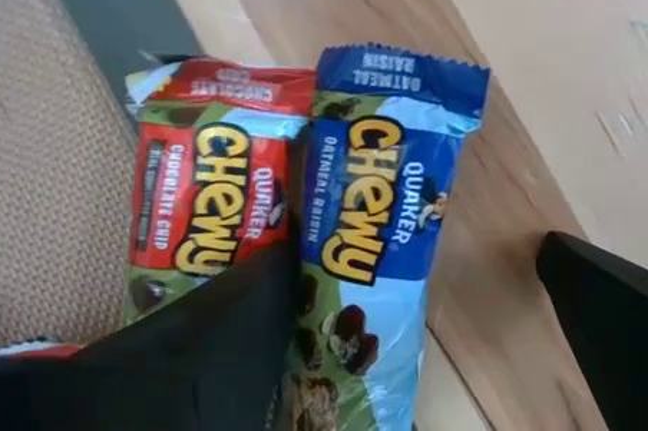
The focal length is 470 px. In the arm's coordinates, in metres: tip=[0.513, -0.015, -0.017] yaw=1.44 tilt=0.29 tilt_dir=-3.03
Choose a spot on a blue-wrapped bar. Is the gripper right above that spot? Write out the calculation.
Blue-wrapped bar: at (369, 225)
Going straight down, the gripper lands at: (427, 253)
Offset right in the image ≈ -0.011 m
Offset up in the image ≈ 0.011 m
Image right, in the arm's axes = (cos(yaw), sin(yaw)) = (cos(1.44), sin(1.44)) = (0.130, 0.991)
Image up, in the arm's axes = (-sin(yaw), cos(yaw)) = (-0.991, 0.130)
Move = offset right × image right + offset up × image up = -0.011 × (0.130, 0.991) + 0.011 × (-0.991, 0.130) = (-0.012, -0.009) m
New position = tip + move = (0.513, -0.015) + (-0.012, -0.009) = (0.501, -0.024) m
Distance to move = √((-0.012)² + (-0.009)²) = 0.015 m
Lined up (within 0.02 m)? 0.015 < 0.02, so yes
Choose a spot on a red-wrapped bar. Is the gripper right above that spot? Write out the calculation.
Red-wrapped bar: at (204, 188)
Going straight down, the gripper lands at: (427, 253)
Offset right in the image ≈ -0.042 m
Offset up in the image ≈ 0.018 m
Image right, in the arm's axes = (cos(yaw), sin(yaw)) = (cos(1.44), sin(1.44)) = (0.130, 0.991)
Image up, in the arm's axes = (-sin(yaw), cos(yaw)) = (-0.991, 0.130)
Move = offset right × image right + offset up × image up = -0.042 × (0.130, 0.991) + 0.018 × (-0.991, 0.130) = (-0.023, -0.039) m
New position = tip + move = (0.513, -0.015) + (-0.023, -0.039) = (0.490, -0.054) m
Distance to move = √((-0.023)² + (-0.039)²) = 0.045 m
Lined up (within 0.02 m)? 0.045 ≥ 0.02, so no
